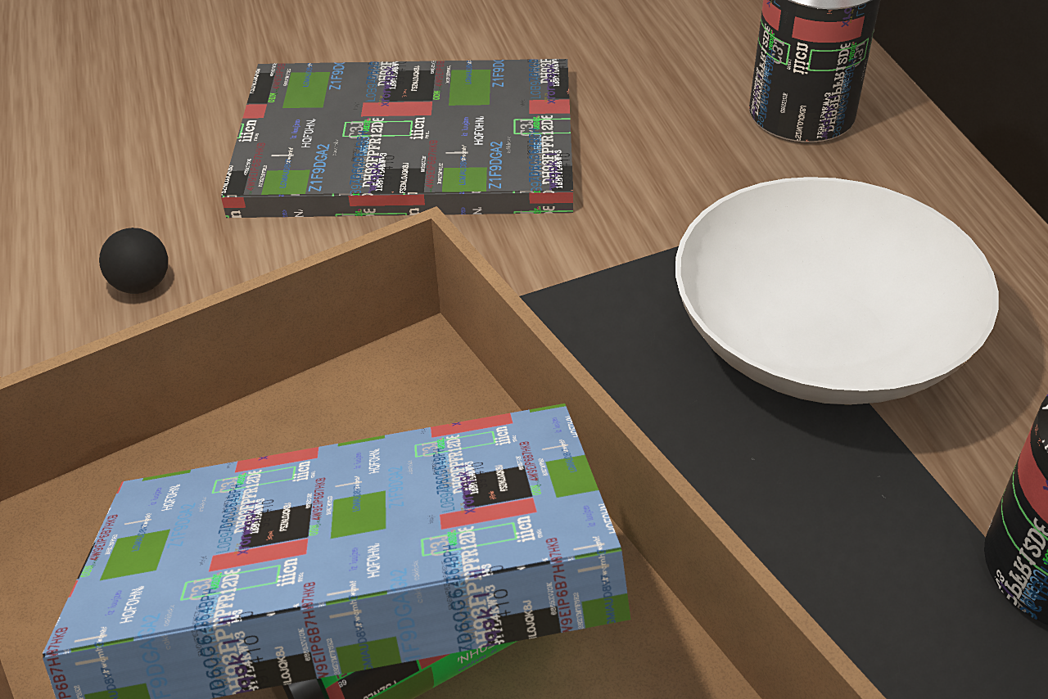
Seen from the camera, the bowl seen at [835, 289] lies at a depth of 73 cm.
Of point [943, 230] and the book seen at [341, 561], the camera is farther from point [943, 230].
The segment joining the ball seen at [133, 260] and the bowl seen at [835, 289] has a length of 42 cm.
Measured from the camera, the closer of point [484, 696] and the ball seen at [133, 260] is point [484, 696].
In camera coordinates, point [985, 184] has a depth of 80 cm.
